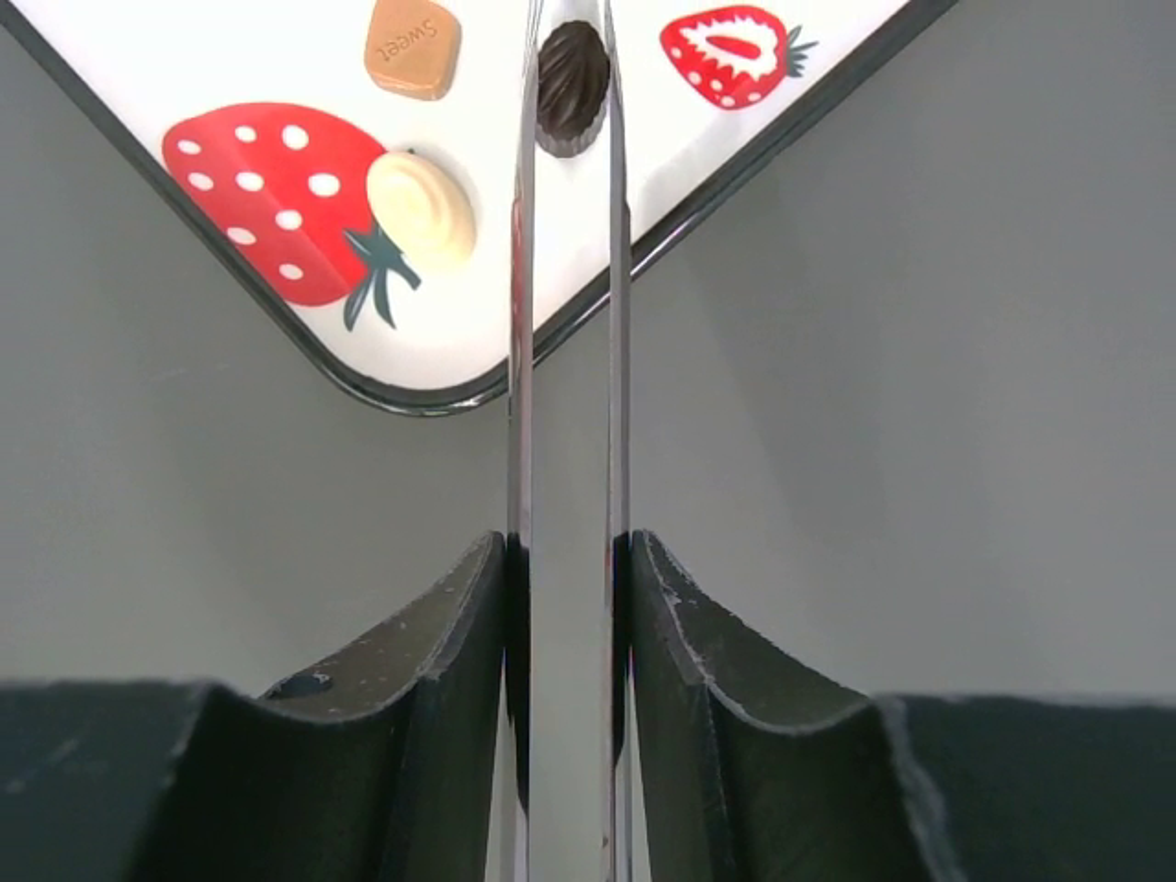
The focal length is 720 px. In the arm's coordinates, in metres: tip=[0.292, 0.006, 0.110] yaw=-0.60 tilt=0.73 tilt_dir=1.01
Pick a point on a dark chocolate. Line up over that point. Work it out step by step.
Dark chocolate: pixel (574, 59)
Spot straight below the gripper: (585, 467)
Error right in the image ≈ -0.002 m
Error up in the image ≈ 0.107 m
Image right, in the arm's axes = (cos(yaw), sin(yaw)) = (cos(-0.60), sin(-0.60)) = (0.825, -0.565)
Image up, in the arm's axes = (-sin(yaw), cos(yaw)) = (0.565, 0.825)
Move = error right * image right + error up * image up = -0.002 * (0.825, -0.565) + 0.107 * (0.565, 0.825) = (0.059, 0.089) m
Target = tip + move = (0.292, 0.006) + (0.059, 0.089) = (0.351, 0.095) m
Length of the move = sqrt(0.059^2 + 0.089^2) = 0.107 m
Lined up to begin with (within 0.02 m)? 0.107 >= 0.02, so no
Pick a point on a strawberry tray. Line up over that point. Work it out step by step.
Strawberry tray: pixel (267, 142)
Spot straight below the gripper: (585, 467)
Error right in the image ≈ -0.100 m
Error up in the image ≈ 0.104 m
Image right, in the arm's axes = (cos(yaw), sin(yaw)) = (cos(-0.60), sin(-0.60)) = (0.825, -0.565)
Image up, in the arm's axes = (-sin(yaw), cos(yaw)) = (0.565, 0.825)
Move = error right * image right + error up * image up = -0.100 * (0.825, -0.565) + 0.104 * (0.565, 0.825) = (-0.024, 0.142) m
Target = tip + move = (0.292, 0.006) + (-0.024, 0.142) = (0.268, 0.148) m
Length of the move = sqrt((-0.024)^2 + 0.142^2) = 0.144 m
Lined up to begin with (within 0.02 m)? 0.144 >= 0.02, so no
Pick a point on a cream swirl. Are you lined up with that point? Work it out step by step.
Cream swirl: pixel (418, 203)
Spot straight below the gripper: (585, 467)
Error right in the image ≈ -0.052 m
Error up in the image ≈ 0.085 m
Image right, in the arm's axes = (cos(yaw), sin(yaw)) = (cos(-0.60), sin(-0.60)) = (0.825, -0.565)
Image up, in the arm's axes = (-sin(yaw), cos(yaw)) = (0.565, 0.825)
Move = error right * image right + error up * image up = -0.052 * (0.825, -0.565) + 0.085 * (0.565, 0.825) = (0.005, 0.100) m
Target = tip + move = (0.292, 0.006) + (0.005, 0.100) = (0.297, 0.106) m
Length of the move = sqrt(0.005^2 + 0.100^2) = 0.100 m
Lined up (within 0.02 m)? 0.100 >= 0.02, so no
